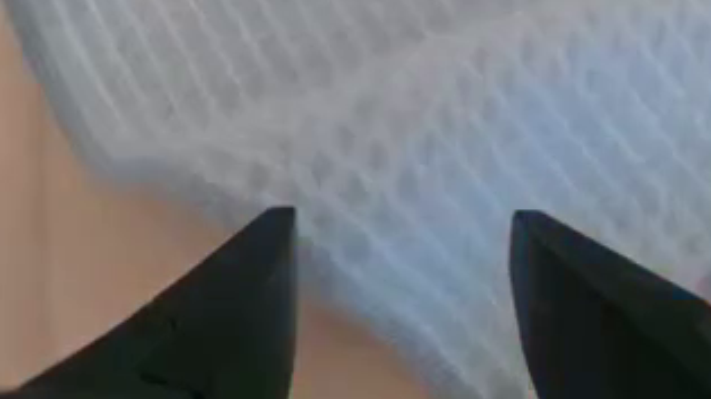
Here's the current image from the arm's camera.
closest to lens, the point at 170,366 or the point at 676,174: the point at 170,366
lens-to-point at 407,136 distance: 6.1 inches
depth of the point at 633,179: 6.1 inches
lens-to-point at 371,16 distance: 6.3 inches
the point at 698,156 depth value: 6.1 inches
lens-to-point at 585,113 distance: 6.1 inches
